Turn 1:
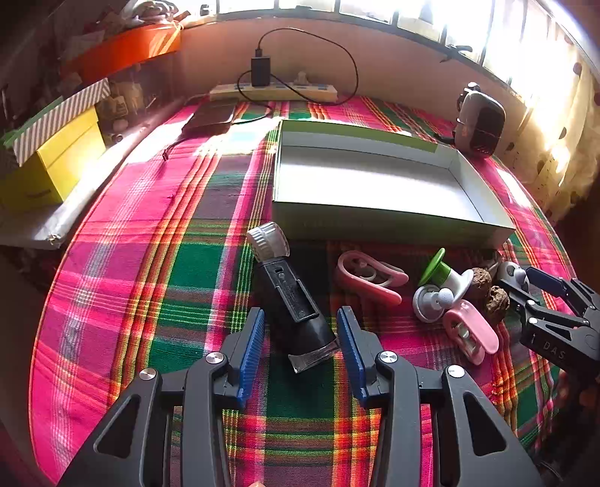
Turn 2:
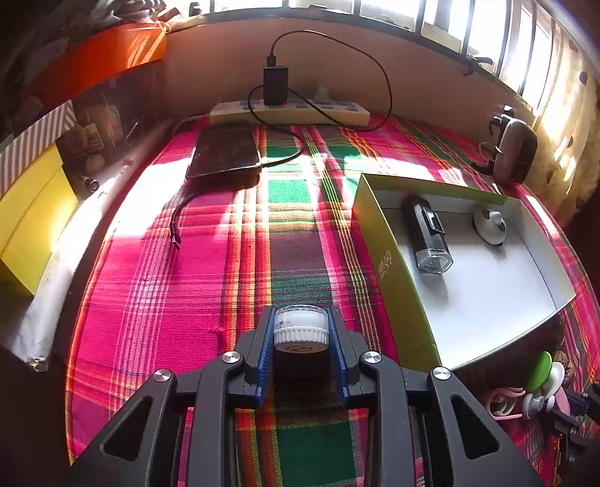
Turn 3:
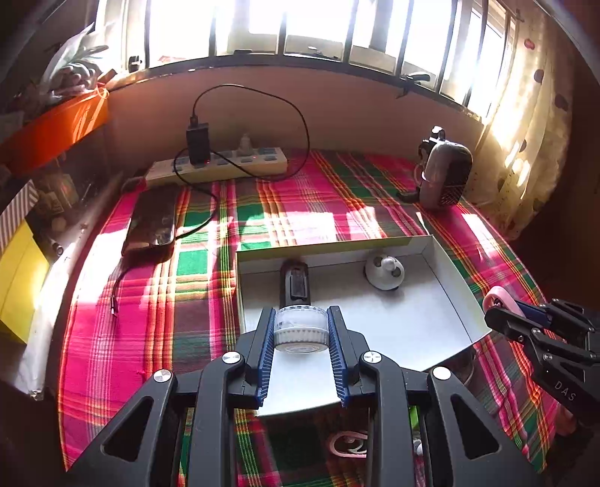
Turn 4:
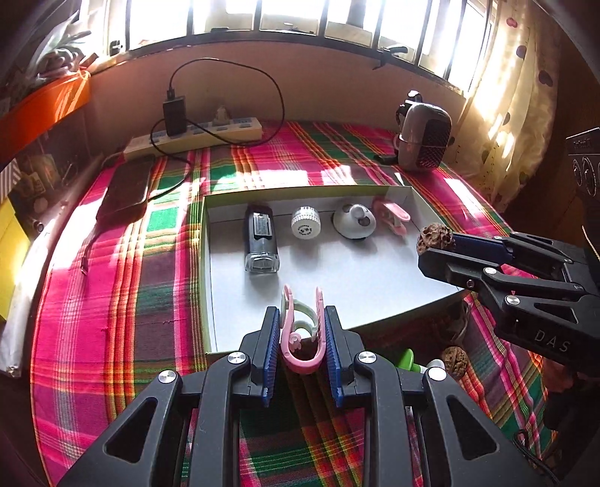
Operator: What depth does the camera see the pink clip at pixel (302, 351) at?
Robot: The z-distance from the camera to the pink clip at pixel (302, 351) is 10.9 cm.
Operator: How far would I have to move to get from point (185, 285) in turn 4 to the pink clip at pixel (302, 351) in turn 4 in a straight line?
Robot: distance from point (185, 285) in turn 4 to the pink clip at pixel (302, 351) in turn 4 is roughly 12.0 cm
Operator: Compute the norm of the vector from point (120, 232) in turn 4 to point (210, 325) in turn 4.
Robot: As the crow flies, point (120, 232) in turn 4 to point (210, 325) in turn 4 is 16.4 cm.
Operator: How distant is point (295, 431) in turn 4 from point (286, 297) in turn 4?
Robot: distance from point (286, 297) in turn 4 to point (295, 431) in turn 4 is roughly 9.1 cm
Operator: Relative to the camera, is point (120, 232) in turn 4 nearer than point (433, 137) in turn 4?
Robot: yes
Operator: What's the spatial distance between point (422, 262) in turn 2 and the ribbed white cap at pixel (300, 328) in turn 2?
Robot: Between point (422, 262) in turn 2 and the ribbed white cap at pixel (300, 328) in turn 2, the distance is 10.0 cm.
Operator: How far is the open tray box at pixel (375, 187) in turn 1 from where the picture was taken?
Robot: As far as I can tell, the open tray box at pixel (375, 187) in turn 1 is 21.9 cm from the camera.
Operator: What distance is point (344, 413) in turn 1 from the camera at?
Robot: Point (344, 413) in turn 1 is at a depth of 10.5 cm.
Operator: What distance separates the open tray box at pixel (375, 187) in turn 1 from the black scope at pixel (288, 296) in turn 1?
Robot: From the open tray box at pixel (375, 187) in turn 1 to the black scope at pixel (288, 296) in turn 1 it is 15.6 cm.
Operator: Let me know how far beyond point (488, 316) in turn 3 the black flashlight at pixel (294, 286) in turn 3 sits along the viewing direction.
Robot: The depth gap between point (488, 316) in turn 3 and the farther black flashlight at pixel (294, 286) in turn 3 is 7.5 cm.
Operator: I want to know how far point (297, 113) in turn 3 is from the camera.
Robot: As far as I can tell, point (297, 113) in turn 3 is 43.1 cm from the camera.
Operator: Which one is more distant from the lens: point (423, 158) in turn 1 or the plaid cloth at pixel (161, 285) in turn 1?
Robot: Of point (423, 158) in turn 1 and the plaid cloth at pixel (161, 285) in turn 1, the one farther from the camera is point (423, 158) in turn 1.
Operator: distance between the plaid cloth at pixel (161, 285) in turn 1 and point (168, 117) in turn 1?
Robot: A string stretched from the plaid cloth at pixel (161, 285) in turn 1 to point (168, 117) in turn 1 would measure 40.2 cm.
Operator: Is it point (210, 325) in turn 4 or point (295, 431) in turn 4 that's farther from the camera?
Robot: Of the pair point (210, 325) in turn 4 and point (295, 431) in turn 4, the one farther out is point (210, 325) in turn 4.
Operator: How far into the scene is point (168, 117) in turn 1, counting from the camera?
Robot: Point (168, 117) in turn 1 appears at a camera distance of 35.1 cm.
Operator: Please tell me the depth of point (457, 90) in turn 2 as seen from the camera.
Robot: The z-distance from the camera to point (457, 90) in turn 2 is 35.1 cm.
